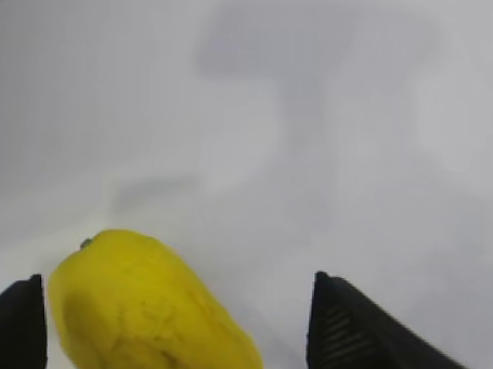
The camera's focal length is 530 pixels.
1. is it lined up with the lemon within 1 centimeter or not
A) No
B) Yes
A
